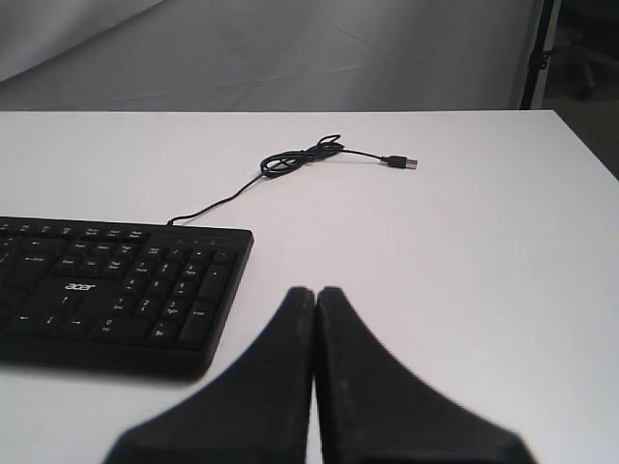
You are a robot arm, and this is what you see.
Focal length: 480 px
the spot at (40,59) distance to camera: 1.006 meters
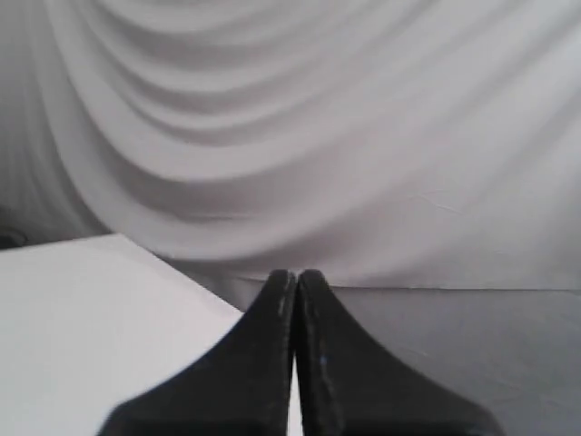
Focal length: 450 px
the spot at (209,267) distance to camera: 1.221 meters
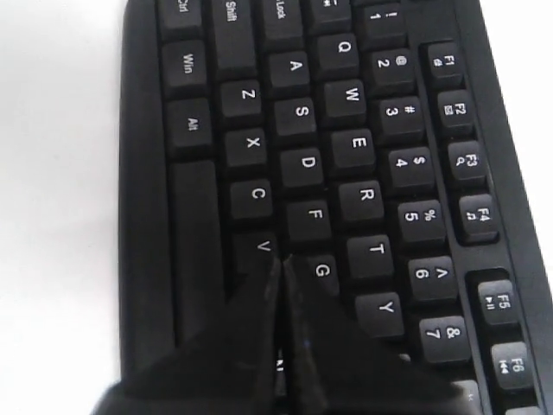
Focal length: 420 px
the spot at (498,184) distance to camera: 0.150 meters
